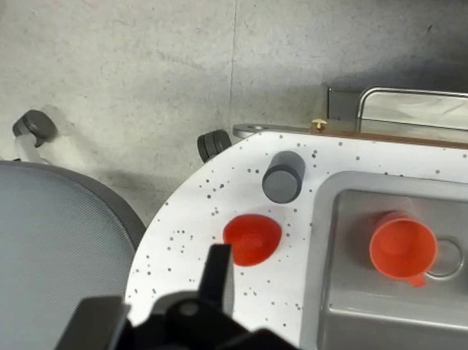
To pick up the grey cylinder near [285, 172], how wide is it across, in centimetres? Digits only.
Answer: 2.6
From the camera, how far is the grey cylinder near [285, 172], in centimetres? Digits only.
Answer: 32.2
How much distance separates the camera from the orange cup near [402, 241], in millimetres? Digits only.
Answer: 432
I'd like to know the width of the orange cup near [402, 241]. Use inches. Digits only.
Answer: 2.3
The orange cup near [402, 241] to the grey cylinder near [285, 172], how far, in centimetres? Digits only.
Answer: 16.4
